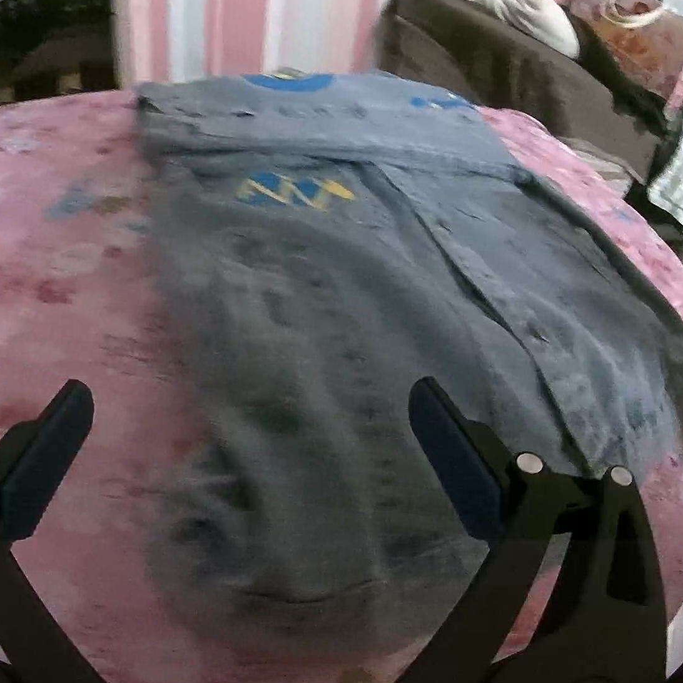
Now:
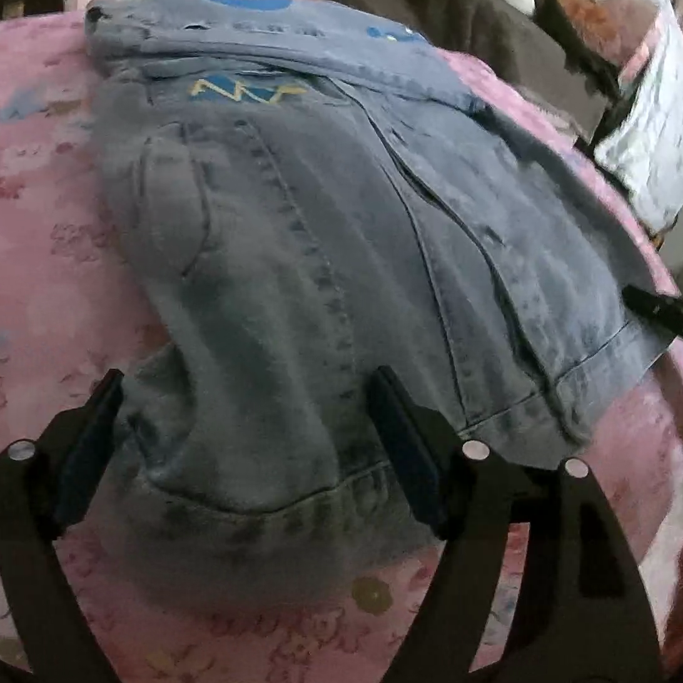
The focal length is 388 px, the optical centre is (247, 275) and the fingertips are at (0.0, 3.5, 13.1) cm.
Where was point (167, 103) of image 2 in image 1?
[216, 206]
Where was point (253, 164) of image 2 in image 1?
[302, 274]
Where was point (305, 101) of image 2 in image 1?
[350, 197]
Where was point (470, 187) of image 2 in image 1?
[516, 277]
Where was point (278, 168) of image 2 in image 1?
[326, 278]
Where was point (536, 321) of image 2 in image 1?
[579, 411]
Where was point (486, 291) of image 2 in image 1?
[533, 390]
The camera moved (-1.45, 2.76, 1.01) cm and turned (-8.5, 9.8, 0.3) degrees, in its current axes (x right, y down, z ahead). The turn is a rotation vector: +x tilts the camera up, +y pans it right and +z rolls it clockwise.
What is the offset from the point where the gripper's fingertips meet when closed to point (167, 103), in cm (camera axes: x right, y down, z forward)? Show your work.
Match in image 1: (216, 206)
Lens distortion: too large to triangulate
Estimated depth ≈ 22.1 cm
Right of the camera ≈ -5.0 cm
Down from the camera ≈ -10.7 cm
Offset = (right, down, depth) − fingertips = (-5.0, -10.7, 22.1) − (0.0, 3.5, 13.1) = (-5.0, -14.2, 9.0) cm
Between the fingers? no
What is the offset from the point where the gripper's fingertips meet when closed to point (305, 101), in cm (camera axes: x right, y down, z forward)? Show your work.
Match in image 1: (350, 197)
Lens distortion: too large to triangulate
Estimated depth ≈ 23.1 cm
Right of the camera ≈ 3.8 cm
Down from the camera ≈ -11.3 cm
Offset = (right, down, depth) − fingertips = (3.8, -11.3, 23.1) − (0.0, 3.5, 13.1) = (3.8, -14.8, 10.0) cm
Between the fingers? no
